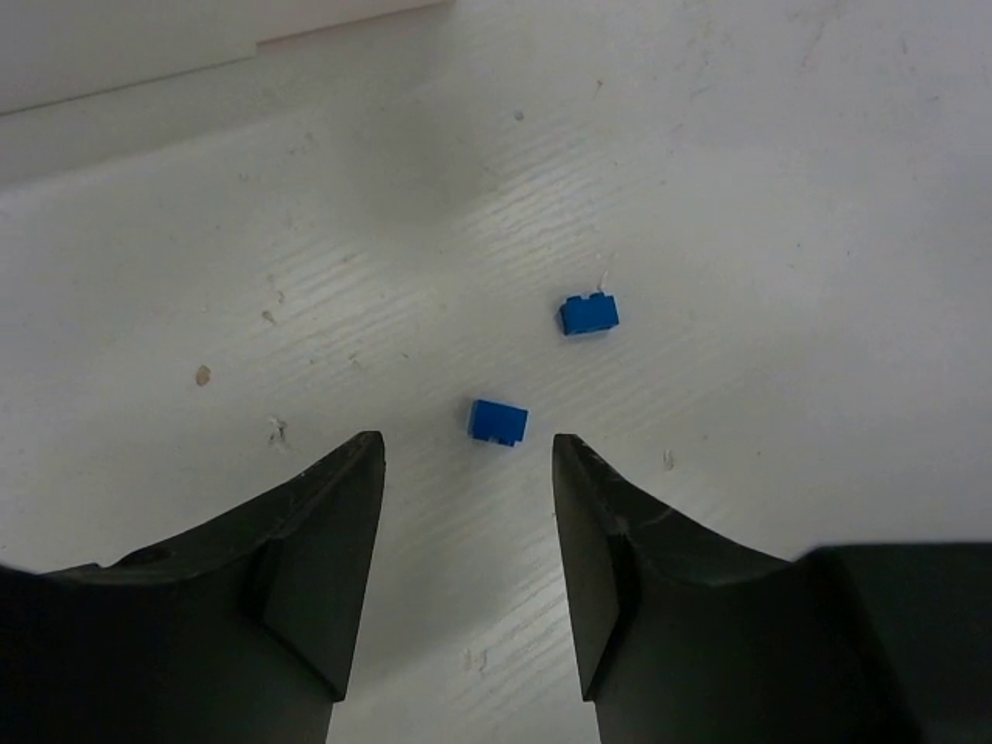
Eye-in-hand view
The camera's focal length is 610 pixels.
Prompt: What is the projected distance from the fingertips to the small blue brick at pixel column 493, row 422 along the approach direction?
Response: Around 21 millimetres.

